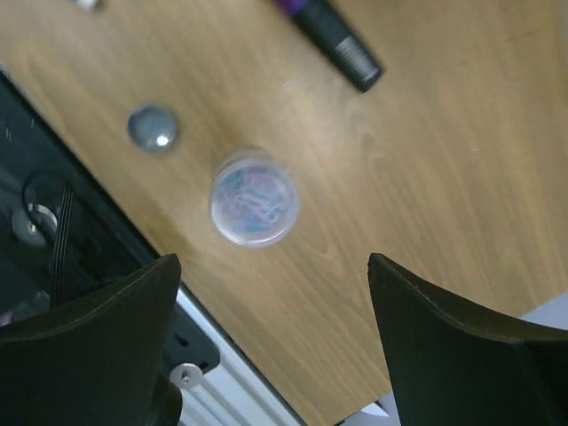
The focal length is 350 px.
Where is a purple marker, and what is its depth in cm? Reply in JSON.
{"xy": [316, 17], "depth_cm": 22.6}
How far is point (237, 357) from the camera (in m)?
0.334
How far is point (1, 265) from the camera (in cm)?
26.1
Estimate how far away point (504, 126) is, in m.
0.291
